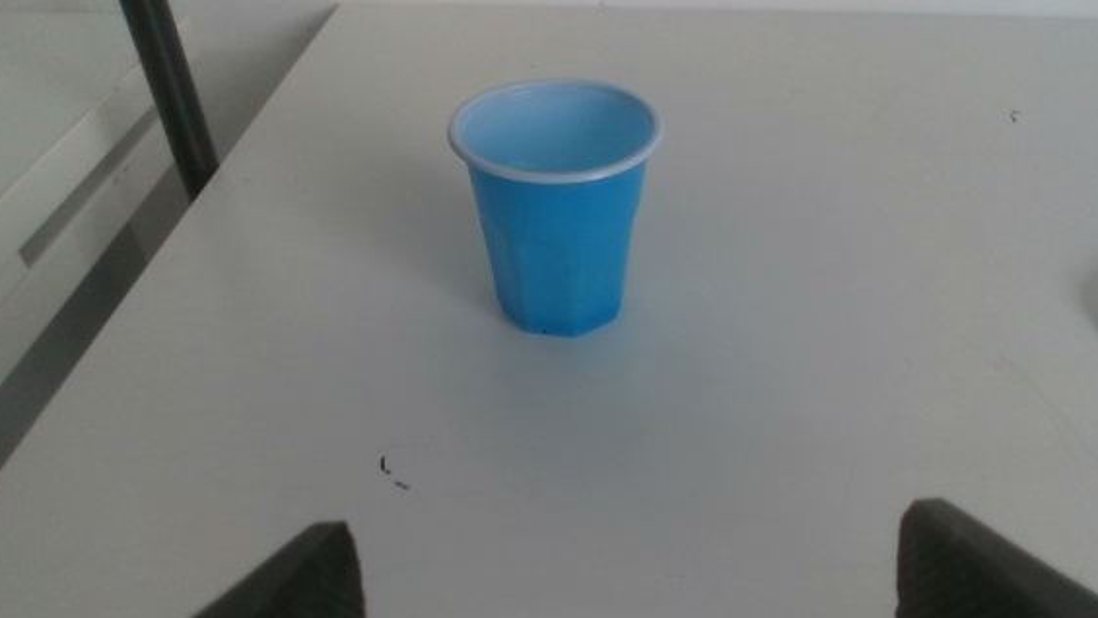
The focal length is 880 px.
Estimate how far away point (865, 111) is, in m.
0.493
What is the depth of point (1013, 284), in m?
0.372
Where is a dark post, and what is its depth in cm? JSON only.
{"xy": [171, 88], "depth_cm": 40.7}
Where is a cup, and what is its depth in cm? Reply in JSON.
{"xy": [552, 205], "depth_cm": 29.5}
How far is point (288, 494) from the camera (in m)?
0.285
